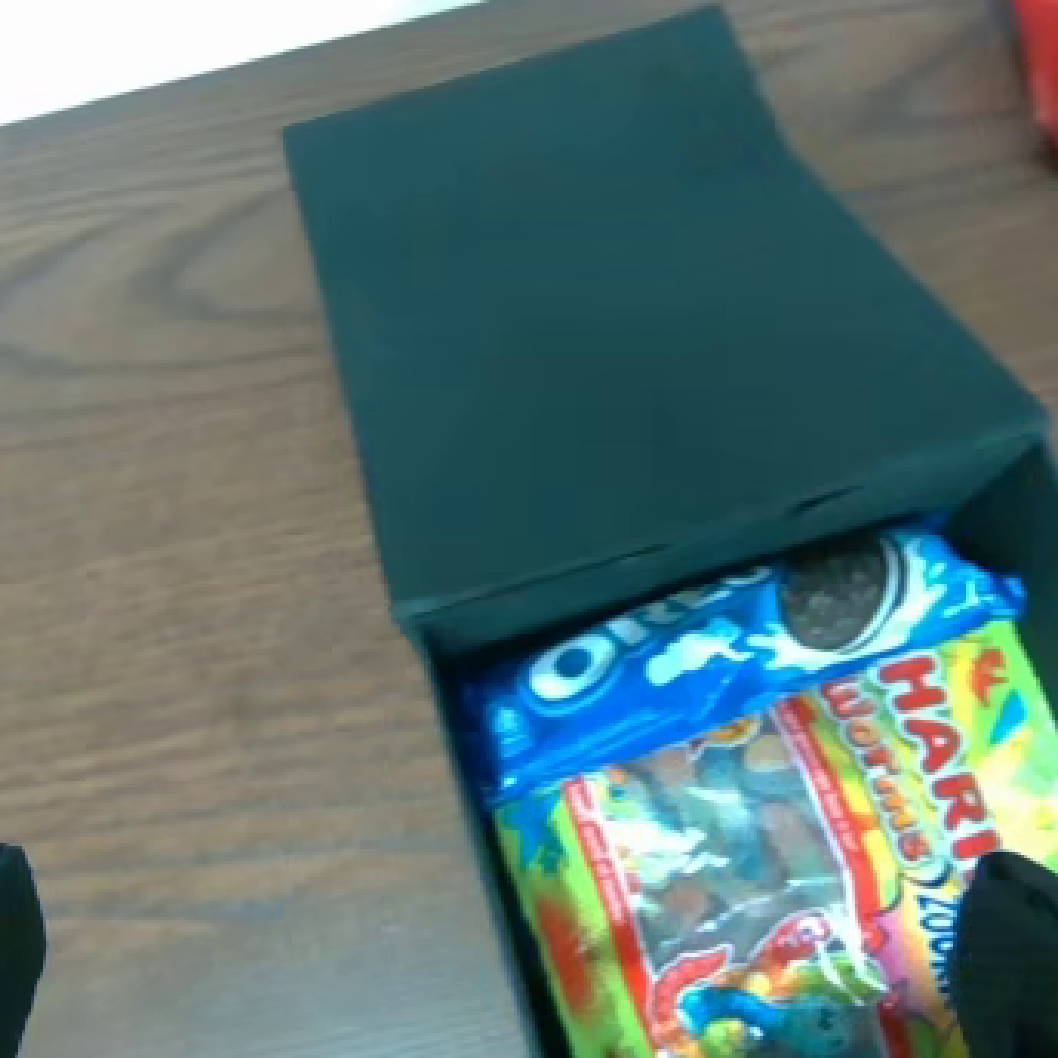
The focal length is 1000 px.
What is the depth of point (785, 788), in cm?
32.0
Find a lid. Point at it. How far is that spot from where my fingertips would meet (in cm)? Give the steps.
Where the fingertips would meet: at (477, 901), depth ≈ 9.5 cm
Lid: at (647, 352), depth ≈ 34.7 cm
Ahead = object depth − fingertip depth = 34.7 − 9.5 = 25.2 cm
Right of the fingertips ≈ 5.6 cm
Down from the fingertips ≈ -10.2 cm
Straight-line distance = √(ahead² + right² + down²) = √(25.2² + 5.6² + (-10.2)²) = 27.8 cm
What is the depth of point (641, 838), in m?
0.318
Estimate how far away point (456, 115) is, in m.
0.427
